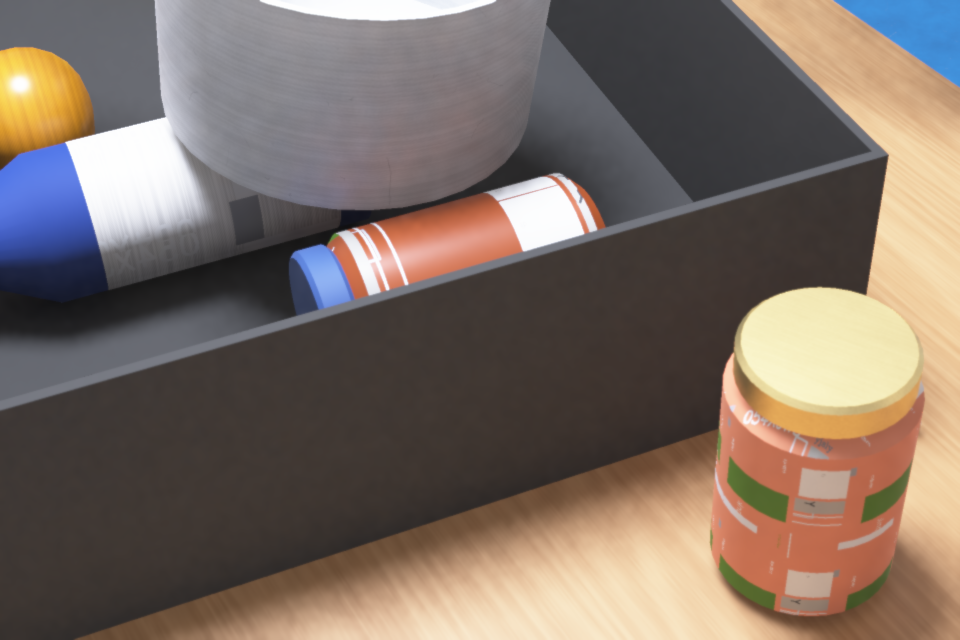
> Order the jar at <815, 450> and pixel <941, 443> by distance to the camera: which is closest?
The jar at <815, 450>.
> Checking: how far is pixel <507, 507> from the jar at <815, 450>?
15.0 cm.
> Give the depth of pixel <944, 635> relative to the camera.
59.6 cm.
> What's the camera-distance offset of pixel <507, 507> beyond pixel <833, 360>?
10.1 cm.
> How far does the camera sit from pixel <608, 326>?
61.4 cm.
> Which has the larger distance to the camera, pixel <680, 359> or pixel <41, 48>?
Pixel <41, 48>.
